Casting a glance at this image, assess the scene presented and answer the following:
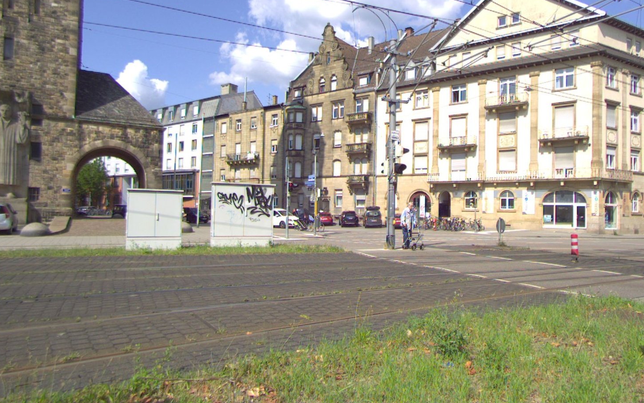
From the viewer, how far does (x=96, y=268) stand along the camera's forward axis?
9.28 metres

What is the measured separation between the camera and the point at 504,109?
42310mm

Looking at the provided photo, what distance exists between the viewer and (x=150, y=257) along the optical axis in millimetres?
11334

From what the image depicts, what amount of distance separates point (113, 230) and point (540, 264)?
2228 centimetres

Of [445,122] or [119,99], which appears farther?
[445,122]

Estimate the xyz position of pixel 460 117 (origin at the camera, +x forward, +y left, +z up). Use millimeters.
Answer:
(45131, -14591, 8523)

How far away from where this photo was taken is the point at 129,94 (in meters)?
32.1

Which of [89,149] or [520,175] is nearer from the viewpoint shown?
[89,149]

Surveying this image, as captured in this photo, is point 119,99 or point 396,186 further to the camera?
point 396,186

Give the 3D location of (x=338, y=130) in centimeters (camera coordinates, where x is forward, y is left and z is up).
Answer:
(5499, -217, 859)

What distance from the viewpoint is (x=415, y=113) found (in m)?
48.2

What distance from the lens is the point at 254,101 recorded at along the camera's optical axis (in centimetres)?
7741

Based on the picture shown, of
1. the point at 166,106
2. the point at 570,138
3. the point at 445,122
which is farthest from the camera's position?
the point at 166,106

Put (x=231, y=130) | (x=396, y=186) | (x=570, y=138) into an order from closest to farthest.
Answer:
(x=570, y=138)
(x=396, y=186)
(x=231, y=130)

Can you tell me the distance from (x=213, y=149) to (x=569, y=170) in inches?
2012

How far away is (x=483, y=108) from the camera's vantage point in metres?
42.8

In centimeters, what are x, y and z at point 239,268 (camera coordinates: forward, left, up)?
(985, 182, -143)

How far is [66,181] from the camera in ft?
94.2

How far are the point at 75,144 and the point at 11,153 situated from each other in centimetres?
337

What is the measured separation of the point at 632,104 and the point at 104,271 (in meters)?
46.9

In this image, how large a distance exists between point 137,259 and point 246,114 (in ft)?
184

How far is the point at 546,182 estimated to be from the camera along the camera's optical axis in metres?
39.5

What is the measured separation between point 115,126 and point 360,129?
97.7ft
